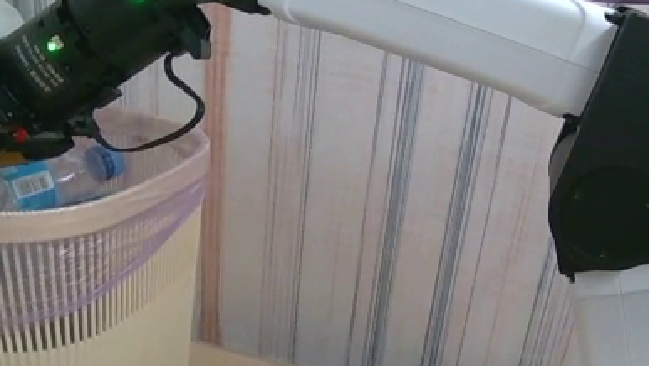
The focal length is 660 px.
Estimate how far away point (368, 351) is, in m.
0.83
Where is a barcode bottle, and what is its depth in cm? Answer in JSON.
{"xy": [69, 180], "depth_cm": 52.3}
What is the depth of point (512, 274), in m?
0.75
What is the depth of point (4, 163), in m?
0.43
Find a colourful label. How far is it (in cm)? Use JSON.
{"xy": [31, 182], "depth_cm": 48.4}
